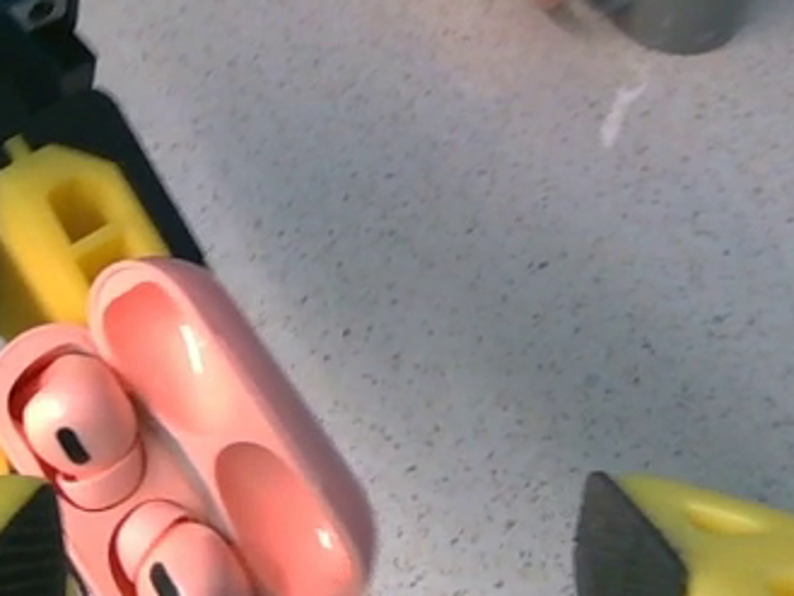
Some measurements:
The earbuds near x=83, y=428 lies to the gripper's left.
The along-axis distance from the fingertips to the earbuds near x=83, y=428 works out to 34 millimetres.
